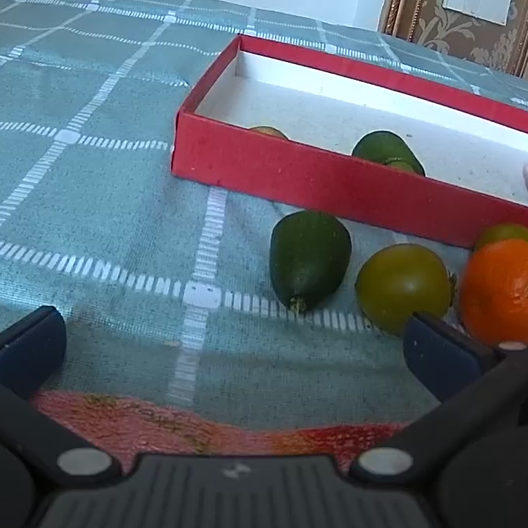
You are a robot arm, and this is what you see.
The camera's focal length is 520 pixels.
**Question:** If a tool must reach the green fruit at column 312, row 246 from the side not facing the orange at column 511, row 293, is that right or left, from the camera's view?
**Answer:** left

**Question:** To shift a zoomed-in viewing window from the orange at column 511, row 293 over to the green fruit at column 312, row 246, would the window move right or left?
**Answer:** left

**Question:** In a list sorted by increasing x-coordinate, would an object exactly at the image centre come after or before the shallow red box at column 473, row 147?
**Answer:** before

